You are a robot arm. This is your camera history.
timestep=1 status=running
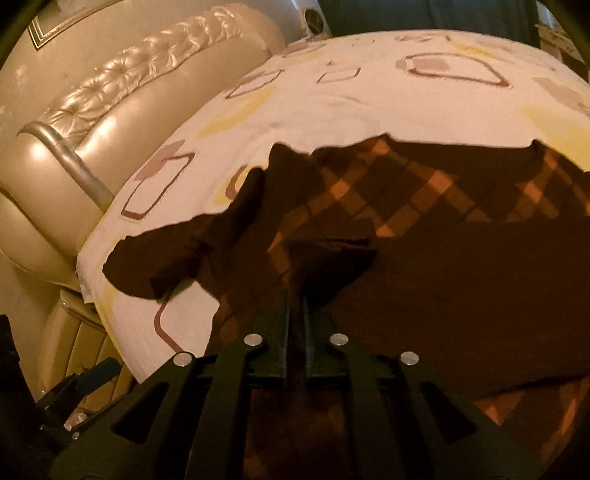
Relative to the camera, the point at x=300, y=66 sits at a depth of 645 millimetres.
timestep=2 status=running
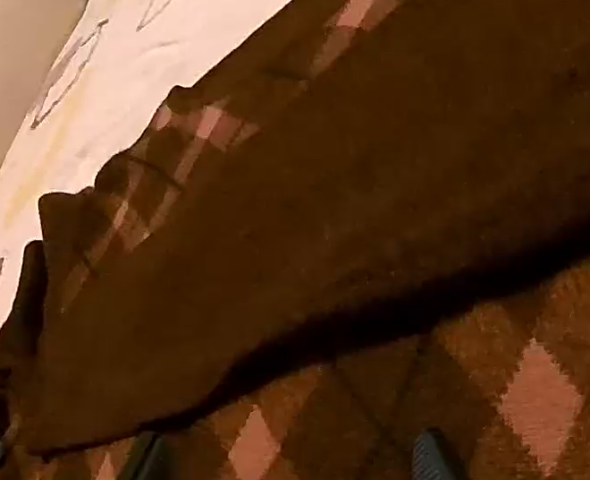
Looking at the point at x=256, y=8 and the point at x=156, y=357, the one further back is the point at x=256, y=8.
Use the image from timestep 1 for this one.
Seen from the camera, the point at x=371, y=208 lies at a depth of 174 millimetres.
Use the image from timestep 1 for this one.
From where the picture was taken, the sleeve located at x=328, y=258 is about 133 millimetres away.
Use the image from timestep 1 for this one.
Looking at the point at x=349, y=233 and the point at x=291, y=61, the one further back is the point at x=291, y=61.
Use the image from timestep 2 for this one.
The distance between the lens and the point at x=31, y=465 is 261 millimetres.
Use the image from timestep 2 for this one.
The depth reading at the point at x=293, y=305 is 159 millimetres.
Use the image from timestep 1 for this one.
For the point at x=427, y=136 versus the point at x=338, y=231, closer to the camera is the point at x=338, y=231.
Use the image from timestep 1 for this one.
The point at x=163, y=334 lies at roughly 191 millimetres from the camera.
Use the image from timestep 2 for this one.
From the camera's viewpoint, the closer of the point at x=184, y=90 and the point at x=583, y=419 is the point at x=583, y=419.
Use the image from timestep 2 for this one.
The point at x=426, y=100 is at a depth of 166 millimetres.
